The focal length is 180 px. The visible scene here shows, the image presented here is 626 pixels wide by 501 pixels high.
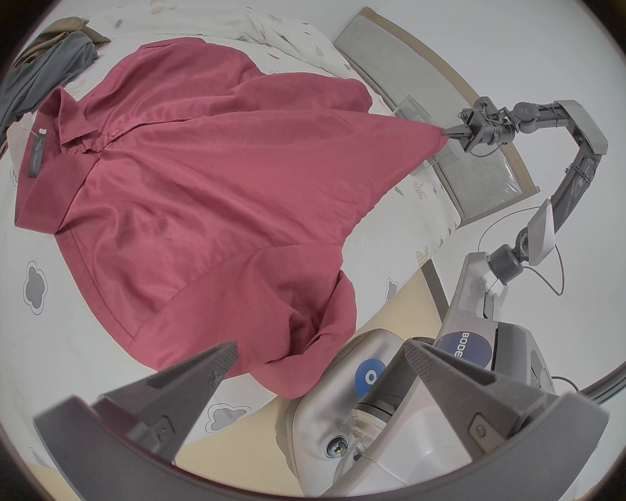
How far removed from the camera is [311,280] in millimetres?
160

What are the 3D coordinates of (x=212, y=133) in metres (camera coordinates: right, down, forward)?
(-0.125, -0.145, 0.183)

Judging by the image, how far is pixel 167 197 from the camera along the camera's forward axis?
128 millimetres

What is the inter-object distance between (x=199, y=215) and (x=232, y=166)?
0.258ft

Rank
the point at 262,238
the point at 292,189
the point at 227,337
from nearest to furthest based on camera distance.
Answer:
1. the point at 227,337
2. the point at 262,238
3. the point at 292,189

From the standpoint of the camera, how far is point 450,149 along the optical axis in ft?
1.27

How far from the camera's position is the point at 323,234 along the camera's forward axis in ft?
0.68

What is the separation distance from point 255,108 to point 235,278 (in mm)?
262

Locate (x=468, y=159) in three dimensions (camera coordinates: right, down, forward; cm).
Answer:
(69.7, -41.6, 59.3)

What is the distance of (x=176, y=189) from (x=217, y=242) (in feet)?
0.21

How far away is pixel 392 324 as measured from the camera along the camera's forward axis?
0.78 metres

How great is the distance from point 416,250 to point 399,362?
23.1 centimetres

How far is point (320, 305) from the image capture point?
15.5 cm

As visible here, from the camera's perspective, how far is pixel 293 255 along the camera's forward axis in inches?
6.65

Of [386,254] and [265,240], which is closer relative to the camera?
[265,240]

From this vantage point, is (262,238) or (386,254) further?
(386,254)

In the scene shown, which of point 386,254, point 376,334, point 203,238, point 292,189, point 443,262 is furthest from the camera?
point 443,262

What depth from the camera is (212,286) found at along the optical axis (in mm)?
125

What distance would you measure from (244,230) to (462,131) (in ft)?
1.62

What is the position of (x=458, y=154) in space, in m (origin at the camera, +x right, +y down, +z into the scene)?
(0.662, -0.447, 0.618)

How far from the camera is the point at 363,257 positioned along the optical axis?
0.26m

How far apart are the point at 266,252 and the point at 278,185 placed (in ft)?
0.29

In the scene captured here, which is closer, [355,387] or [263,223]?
[263,223]
